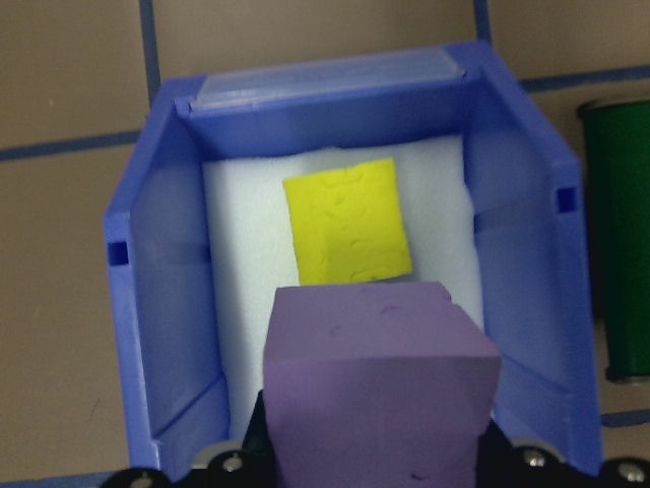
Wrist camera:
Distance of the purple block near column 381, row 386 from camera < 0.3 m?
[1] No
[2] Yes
[2] Yes
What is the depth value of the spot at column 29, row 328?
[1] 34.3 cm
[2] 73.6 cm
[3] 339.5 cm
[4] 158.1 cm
[1] 34.3 cm
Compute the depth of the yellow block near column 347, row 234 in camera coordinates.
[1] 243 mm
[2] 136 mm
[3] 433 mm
[1] 243 mm
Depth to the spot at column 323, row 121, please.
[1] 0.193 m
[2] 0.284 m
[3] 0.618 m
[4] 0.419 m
[2] 0.284 m
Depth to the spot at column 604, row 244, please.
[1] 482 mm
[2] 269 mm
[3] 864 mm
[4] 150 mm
[2] 269 mm
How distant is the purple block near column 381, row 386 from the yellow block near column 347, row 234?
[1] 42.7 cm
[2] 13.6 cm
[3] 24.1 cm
[2] 13.6 cm
